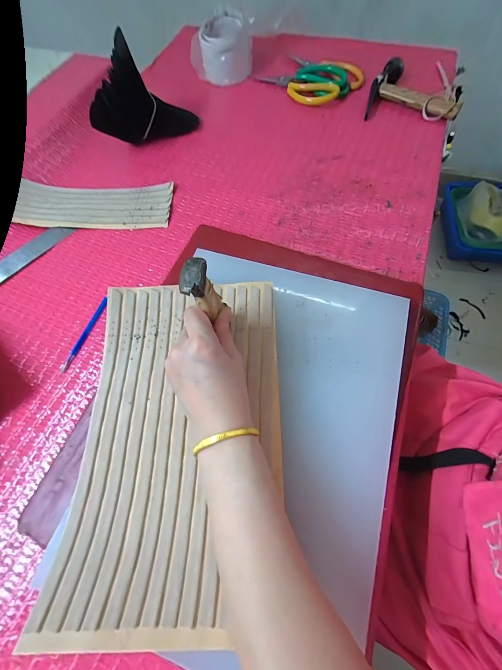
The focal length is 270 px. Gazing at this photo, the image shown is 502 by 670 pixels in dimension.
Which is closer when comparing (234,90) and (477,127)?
(234,90)

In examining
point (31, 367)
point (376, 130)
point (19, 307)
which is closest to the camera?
point (31, 367)

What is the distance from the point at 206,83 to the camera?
539 millimetres

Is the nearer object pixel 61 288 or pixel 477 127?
pixel 61 288

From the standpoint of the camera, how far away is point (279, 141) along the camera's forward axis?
44.7 centimetres

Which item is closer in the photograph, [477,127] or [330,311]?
[330,311]

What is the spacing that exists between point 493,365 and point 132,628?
1.357 metres

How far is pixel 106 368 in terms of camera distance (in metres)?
0.284

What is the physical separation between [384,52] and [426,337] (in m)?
0.911

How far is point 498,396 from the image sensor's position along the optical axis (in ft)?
1.243

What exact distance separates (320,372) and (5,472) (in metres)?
0.357

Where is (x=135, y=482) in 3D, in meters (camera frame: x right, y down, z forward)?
(-0.105, 0.134, 0.244)

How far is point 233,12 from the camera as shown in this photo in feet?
1.623

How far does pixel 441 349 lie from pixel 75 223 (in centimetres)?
126.0

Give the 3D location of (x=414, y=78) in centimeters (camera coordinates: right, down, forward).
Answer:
(31.7, -49.6, 51.9)

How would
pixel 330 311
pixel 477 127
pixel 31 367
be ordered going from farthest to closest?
pixel 477 127
pixel 31 367
pixel 330 311

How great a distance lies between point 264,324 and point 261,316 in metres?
0.010

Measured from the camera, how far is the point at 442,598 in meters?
0.264

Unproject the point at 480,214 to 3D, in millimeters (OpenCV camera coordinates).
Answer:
(987, -518, 1153)

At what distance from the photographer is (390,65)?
495 mm

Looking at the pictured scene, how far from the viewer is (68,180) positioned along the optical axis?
46.5cm

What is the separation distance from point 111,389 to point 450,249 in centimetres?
144.9

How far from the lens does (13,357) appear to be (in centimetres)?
34.0
